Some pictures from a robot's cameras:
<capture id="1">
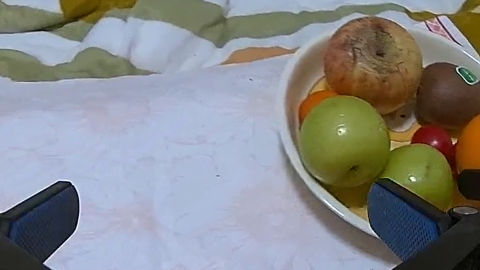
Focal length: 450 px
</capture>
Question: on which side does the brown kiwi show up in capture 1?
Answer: right

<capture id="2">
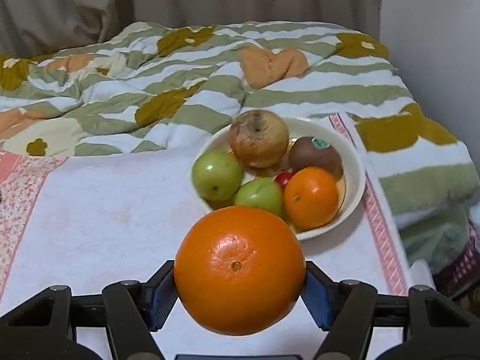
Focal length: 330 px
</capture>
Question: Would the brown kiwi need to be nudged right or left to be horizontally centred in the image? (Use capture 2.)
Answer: left

